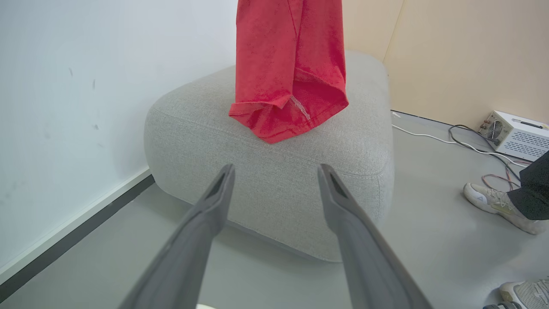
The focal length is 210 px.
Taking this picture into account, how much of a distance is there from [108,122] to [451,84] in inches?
64.41

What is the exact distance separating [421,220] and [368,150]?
488 millimetres

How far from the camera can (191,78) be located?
0.69 m

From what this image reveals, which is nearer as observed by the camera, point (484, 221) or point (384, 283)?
point (384, 283)

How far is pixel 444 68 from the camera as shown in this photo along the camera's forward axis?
1.14m

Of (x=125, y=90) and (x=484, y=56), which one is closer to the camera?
(x=125, y=90)

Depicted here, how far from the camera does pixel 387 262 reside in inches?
2.69

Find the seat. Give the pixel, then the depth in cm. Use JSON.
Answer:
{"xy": [188, 120], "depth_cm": 41.4}

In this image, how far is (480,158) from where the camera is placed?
1032mm

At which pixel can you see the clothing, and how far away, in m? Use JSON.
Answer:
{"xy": [287, 77], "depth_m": 0.341}

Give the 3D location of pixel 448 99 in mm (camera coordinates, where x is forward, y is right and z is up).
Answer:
(1215, 1049, 395)

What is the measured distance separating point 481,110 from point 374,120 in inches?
49.66

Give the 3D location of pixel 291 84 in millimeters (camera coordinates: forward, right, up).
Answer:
(345, 26, 134)

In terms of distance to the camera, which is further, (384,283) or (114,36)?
(114,36)

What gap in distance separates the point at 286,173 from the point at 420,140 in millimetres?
1082

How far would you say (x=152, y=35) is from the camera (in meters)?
0.52

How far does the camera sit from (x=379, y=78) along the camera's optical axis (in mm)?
779

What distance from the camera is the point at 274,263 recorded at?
527 mm

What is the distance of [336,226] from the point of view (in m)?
0.10
